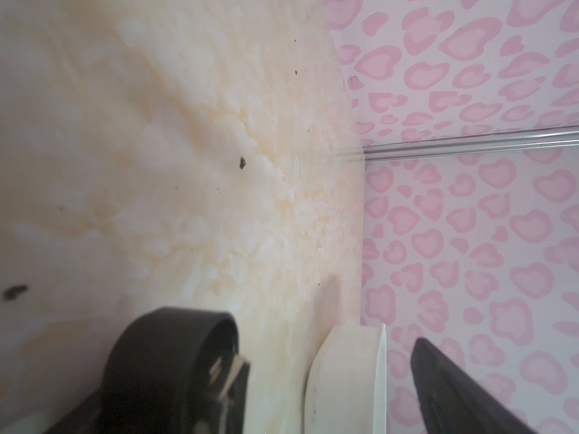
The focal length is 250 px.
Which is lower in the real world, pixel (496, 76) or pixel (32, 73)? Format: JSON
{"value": "pixel (32, 73)"}

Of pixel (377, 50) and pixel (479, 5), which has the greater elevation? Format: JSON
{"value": "pixel (479, 5)"}

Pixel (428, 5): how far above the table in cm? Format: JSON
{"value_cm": 12.3}

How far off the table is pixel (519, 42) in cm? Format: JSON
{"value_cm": 25.3}

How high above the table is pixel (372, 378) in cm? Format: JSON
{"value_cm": 6.3}

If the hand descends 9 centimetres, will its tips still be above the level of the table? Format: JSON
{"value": false}

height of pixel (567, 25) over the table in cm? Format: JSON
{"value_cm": 30.2}

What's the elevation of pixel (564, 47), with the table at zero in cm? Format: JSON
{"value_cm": 31.8}

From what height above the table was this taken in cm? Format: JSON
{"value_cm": 8.4}

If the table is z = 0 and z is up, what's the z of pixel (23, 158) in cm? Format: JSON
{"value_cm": 0.0}

